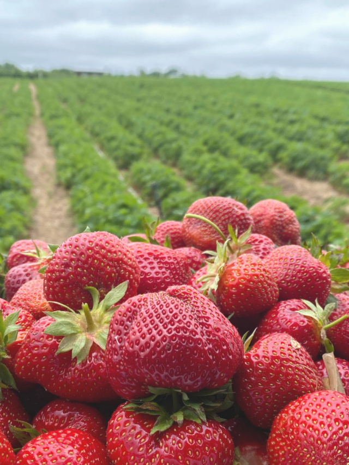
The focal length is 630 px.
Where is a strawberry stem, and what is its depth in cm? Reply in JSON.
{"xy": [88, 318], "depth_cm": 23.7}
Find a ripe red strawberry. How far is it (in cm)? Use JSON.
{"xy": [170, 343], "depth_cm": 21.6}
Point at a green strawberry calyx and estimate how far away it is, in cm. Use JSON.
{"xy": [182, 405], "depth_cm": 22.4}
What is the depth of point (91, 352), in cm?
23.8
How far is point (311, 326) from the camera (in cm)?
26.1
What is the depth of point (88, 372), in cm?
23.7
